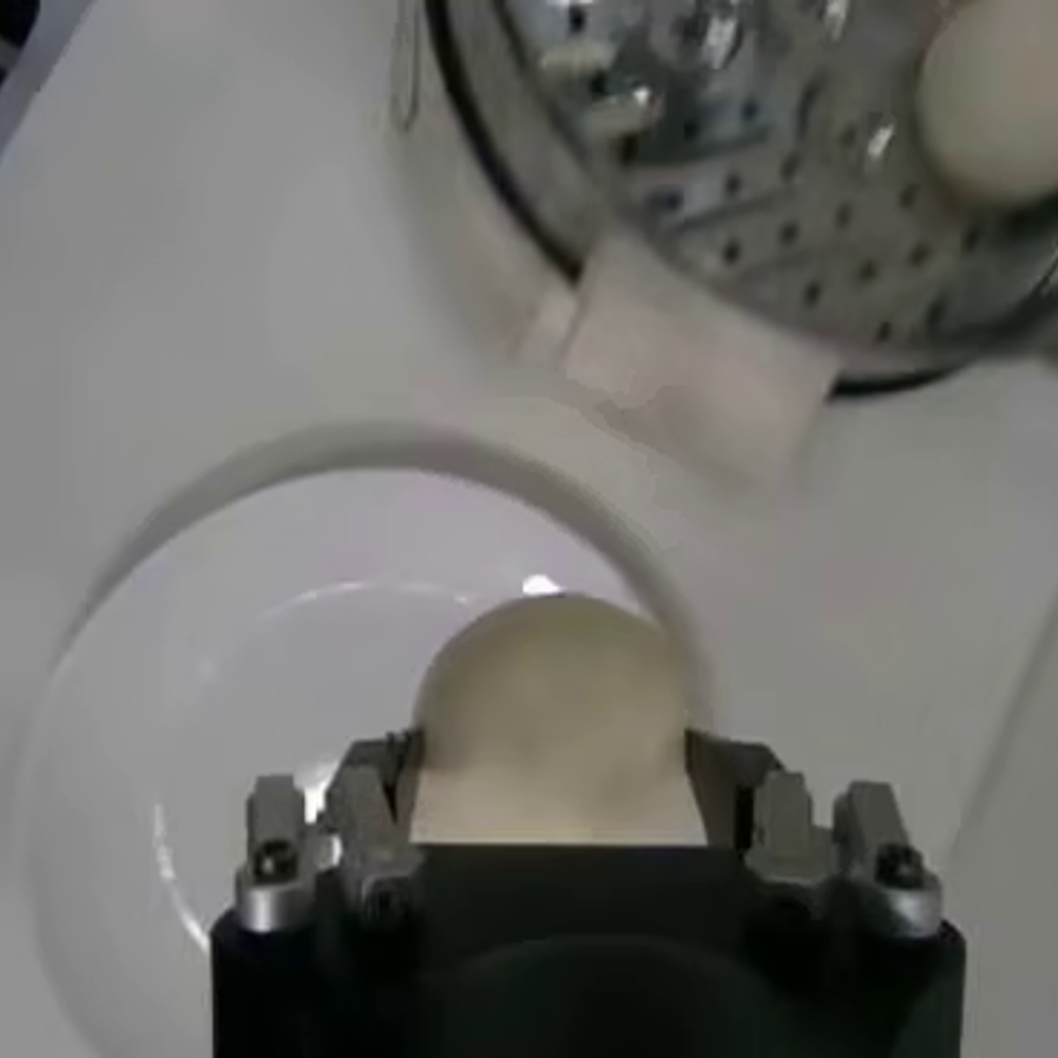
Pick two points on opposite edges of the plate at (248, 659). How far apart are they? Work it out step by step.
Actual size ≈ 28.2 cm
Opposite edges: (38, 941), (490, 490)
Size in the image = √((490 − 38)² + (941 − 490)²) = 639 px
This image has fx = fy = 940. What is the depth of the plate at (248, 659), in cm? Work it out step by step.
Depth = focal length × actual size ÷ size in the image = 940 × 28.2 ÷ 639 = 41.5 cm
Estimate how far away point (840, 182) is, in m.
0.35
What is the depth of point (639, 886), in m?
0.15
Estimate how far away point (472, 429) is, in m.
0.46
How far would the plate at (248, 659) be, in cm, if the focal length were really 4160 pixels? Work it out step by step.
Depth = focal length × actual size ÷ size in the image = 4160 × 28.2 ÷ 639 = 183.6 cm
